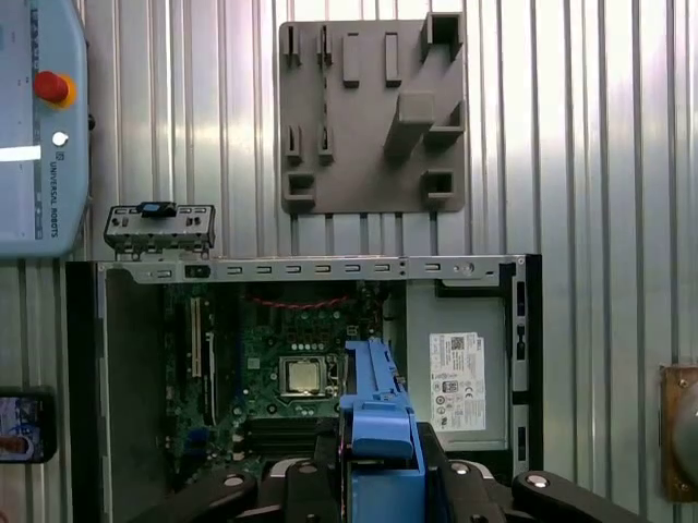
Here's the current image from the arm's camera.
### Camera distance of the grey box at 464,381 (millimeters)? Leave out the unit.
337

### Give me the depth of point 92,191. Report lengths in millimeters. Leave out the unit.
493

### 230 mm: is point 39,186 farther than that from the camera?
yes

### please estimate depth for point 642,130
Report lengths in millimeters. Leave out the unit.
496

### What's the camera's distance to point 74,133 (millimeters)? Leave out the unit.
448

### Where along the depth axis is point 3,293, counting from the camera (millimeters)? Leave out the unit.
493

